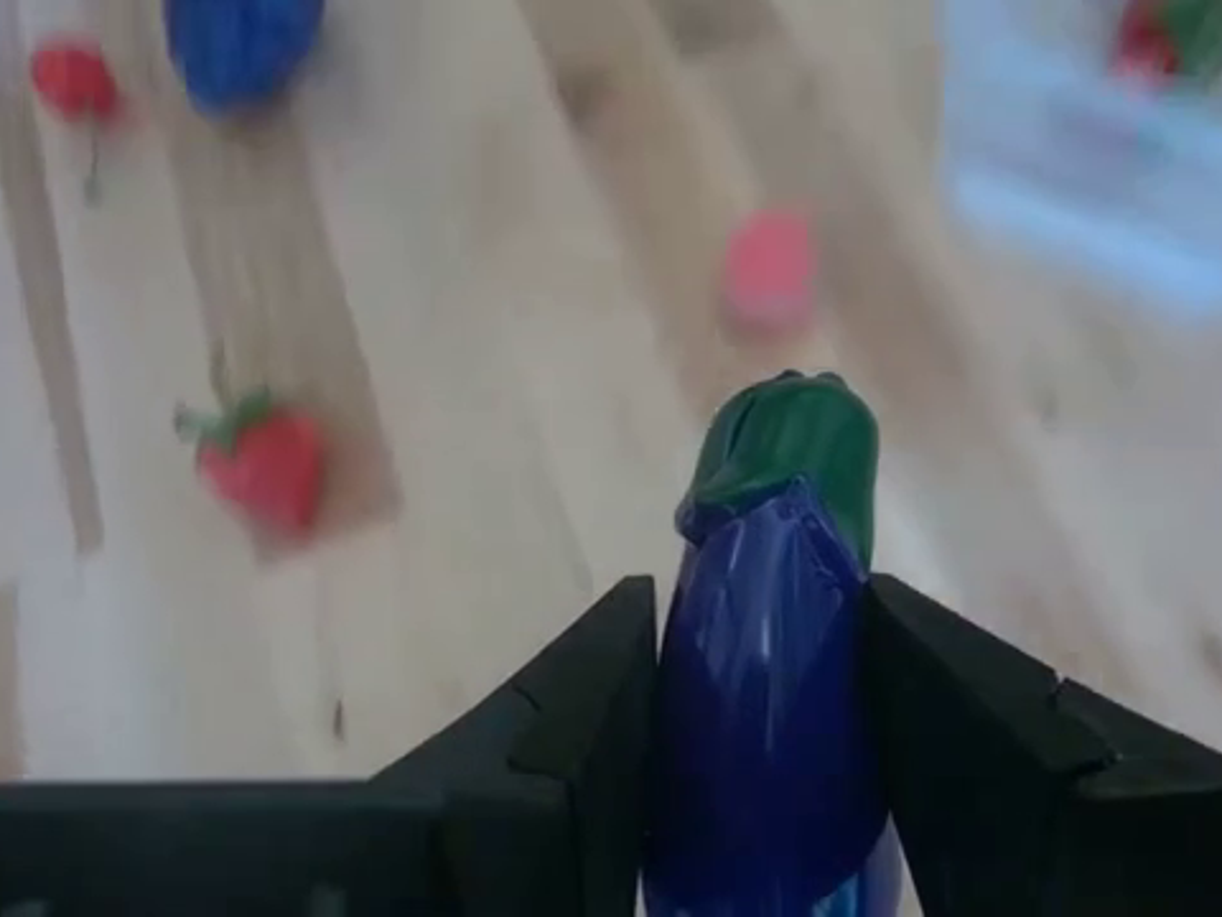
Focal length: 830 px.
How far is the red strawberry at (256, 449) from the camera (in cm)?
22.8
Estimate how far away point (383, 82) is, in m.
0.288
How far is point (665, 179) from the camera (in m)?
0.267
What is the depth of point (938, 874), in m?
0.081
